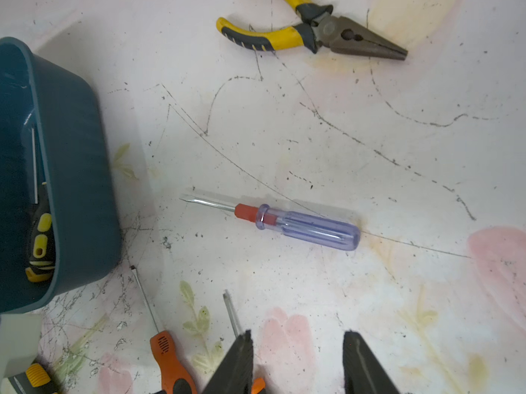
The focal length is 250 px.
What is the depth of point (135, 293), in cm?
27.5
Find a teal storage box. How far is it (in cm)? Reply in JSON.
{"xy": [68, 140], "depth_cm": 24.1}
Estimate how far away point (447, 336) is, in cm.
17.6
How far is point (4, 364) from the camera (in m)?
0.141
